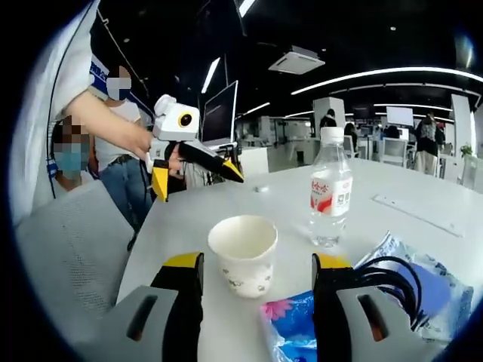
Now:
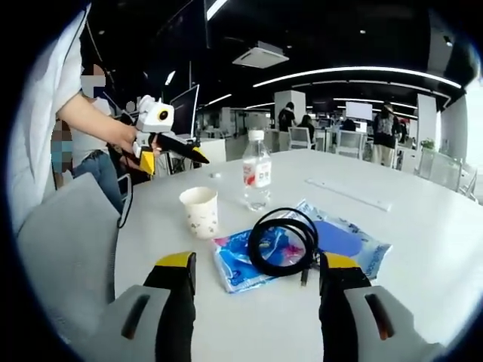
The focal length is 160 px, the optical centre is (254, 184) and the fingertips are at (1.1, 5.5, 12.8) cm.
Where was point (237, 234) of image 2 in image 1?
[303, 294]
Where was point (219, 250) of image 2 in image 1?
[279, 344]
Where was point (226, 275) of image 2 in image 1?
out of view
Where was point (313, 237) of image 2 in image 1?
[417, 300]
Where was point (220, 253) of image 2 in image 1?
[279, 347]
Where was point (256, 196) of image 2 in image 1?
[327, 227]
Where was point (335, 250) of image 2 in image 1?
[429, 306]
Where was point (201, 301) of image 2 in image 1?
out of view
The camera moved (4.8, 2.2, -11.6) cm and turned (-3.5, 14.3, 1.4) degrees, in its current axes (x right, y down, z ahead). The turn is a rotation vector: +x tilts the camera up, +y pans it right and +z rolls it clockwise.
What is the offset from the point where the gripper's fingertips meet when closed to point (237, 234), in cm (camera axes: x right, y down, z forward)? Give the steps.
Same point in image 1: (303, 294)
Lens distortion: too large to triangulate
Depth by eye ≈ 26.2 cm
Right of the camera ≈ -2.9 cm
Down from the camera ≈ 8.4 cm
Offset = (right, down, depth) − fingertips = (-2.9, 8.4, 26.2) − (1.1, 5.5, 12.8) = (-4.0, 2.9, 13.4) cm
Is that point where the fingertips would close? no
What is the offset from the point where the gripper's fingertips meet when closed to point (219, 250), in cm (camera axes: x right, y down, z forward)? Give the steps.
Same point in image 1: (279, 344)
Lens distortion: too large to triangulate
Depth by eye ≈ 19.2 cm
Right of the camera ≈ -4.5 cm
Down from the camera ≈ 8.6 cm
Offset = (right, down, depth) − fingertips = (-4.5, 8.6, 19.2) − (1.1, 5.5, 12.8) = (-5.6, 3.1, 6.4) cm
Is that point where the fingertips would close? no
